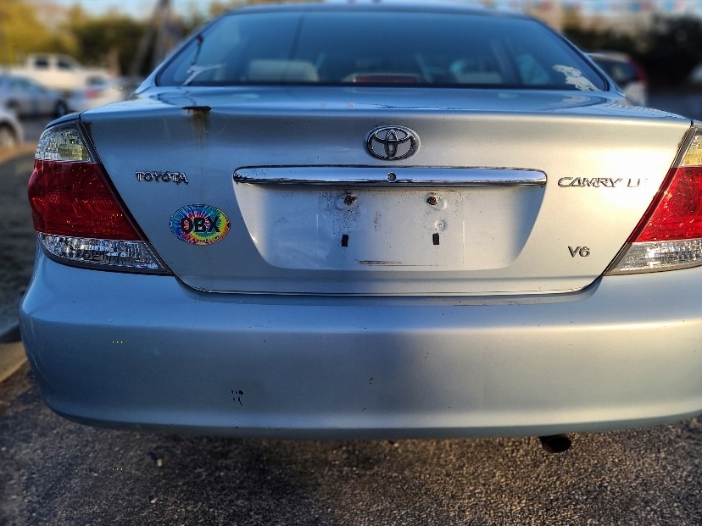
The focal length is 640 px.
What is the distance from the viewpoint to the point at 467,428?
64.8 inches

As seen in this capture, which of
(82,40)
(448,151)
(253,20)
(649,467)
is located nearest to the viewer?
(448,151)

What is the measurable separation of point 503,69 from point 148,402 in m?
1.93

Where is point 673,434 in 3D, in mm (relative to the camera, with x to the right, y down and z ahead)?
(1190, 631, 2345)

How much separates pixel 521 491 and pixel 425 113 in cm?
126

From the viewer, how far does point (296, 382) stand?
5.29 ft

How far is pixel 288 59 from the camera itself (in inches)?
98.9

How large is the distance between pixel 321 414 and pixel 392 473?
0.64 m

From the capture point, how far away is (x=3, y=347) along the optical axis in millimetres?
2892

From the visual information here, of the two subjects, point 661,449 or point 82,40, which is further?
point 82,40

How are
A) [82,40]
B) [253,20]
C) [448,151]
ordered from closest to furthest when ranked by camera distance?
1. [448,151]
2. [253,20]
3. [82,40]

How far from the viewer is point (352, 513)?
1.97 meters

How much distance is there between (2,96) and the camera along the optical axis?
22151 millimetres

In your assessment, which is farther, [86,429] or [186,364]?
[86,429]

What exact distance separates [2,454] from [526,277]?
192 cm

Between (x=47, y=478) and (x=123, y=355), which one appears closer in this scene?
(x=123, y=355)

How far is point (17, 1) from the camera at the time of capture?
168 feet

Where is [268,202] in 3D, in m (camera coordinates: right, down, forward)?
(-0.20, -0.15, 1.60)

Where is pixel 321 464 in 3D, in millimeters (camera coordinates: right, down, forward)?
(-98, 685, 2216)

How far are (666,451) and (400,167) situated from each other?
149cm

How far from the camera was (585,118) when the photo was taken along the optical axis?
159 cm

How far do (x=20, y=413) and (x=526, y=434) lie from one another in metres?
1.98

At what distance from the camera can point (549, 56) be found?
252 cm
